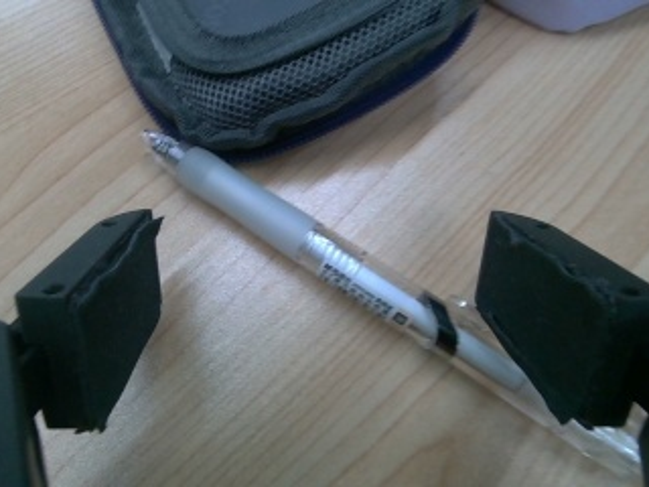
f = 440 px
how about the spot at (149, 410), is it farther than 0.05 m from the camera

yes

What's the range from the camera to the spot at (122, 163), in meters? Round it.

0.12

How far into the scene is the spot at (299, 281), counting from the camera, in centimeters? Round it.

11

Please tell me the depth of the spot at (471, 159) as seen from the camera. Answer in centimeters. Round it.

13

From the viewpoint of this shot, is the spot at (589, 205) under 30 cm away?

yes

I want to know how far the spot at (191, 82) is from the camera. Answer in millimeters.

121

